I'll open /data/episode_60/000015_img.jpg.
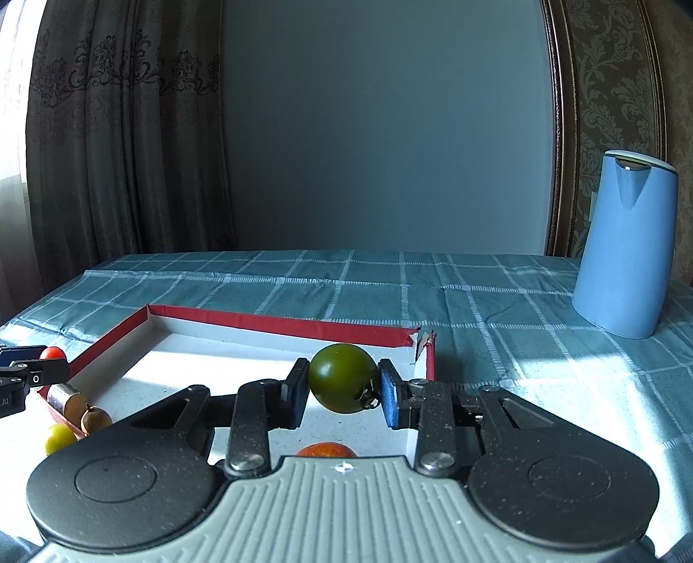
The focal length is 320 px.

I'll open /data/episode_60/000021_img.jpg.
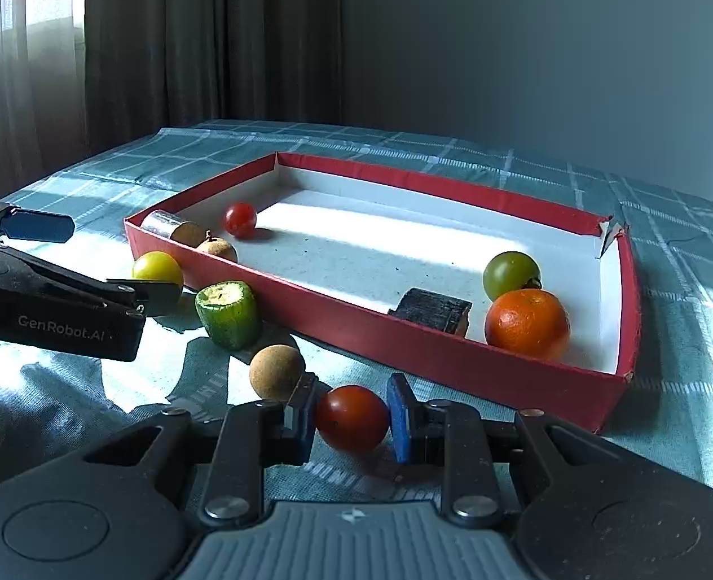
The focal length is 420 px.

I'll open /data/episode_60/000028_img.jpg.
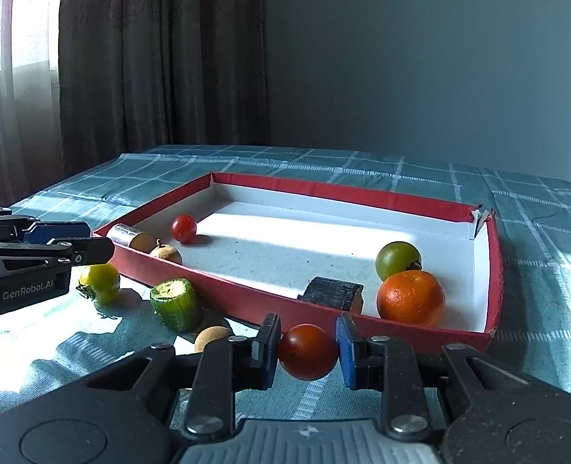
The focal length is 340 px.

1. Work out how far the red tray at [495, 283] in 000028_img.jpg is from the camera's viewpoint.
199 mm
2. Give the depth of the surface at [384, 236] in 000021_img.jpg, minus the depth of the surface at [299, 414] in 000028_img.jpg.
158 mm
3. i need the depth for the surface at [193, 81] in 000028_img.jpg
1041 mm
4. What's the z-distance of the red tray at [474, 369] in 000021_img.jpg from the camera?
174 mm
